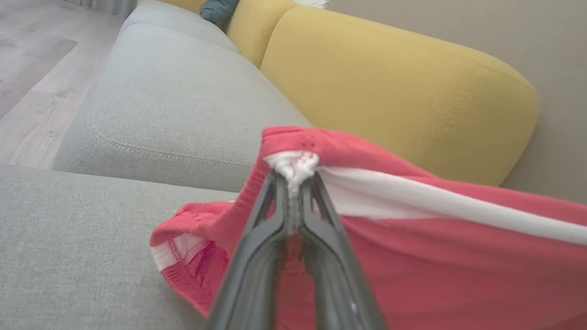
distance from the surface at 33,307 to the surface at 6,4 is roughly 285 cm
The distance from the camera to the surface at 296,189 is 9 cm.
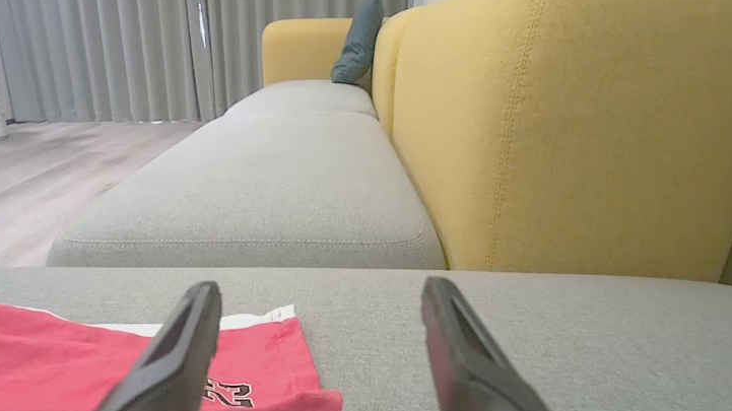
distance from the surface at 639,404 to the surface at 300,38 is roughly 281 cm
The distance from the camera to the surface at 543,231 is 60 cm.
